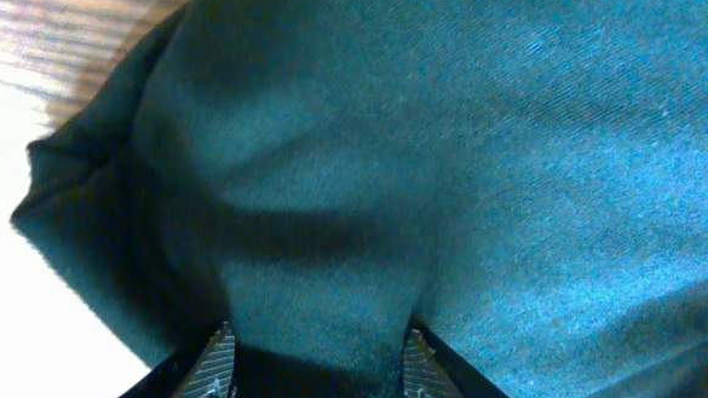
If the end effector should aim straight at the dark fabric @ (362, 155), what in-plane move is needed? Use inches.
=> right: 0.4 inches and up: 1.6 inches
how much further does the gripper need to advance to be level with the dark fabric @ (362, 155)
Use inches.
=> about 0.7 inches
